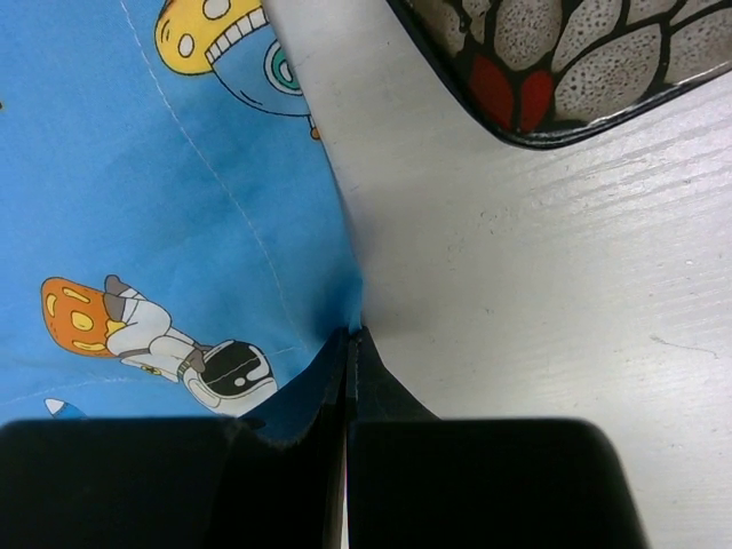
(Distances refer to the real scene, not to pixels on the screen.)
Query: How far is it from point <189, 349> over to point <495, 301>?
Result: It's about 0.104 meters.
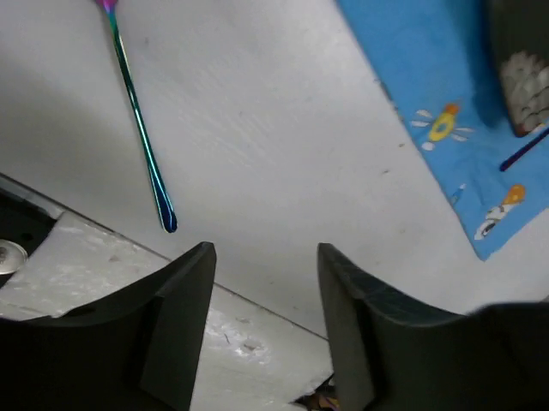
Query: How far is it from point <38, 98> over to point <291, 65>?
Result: It's about 0.155 meters.
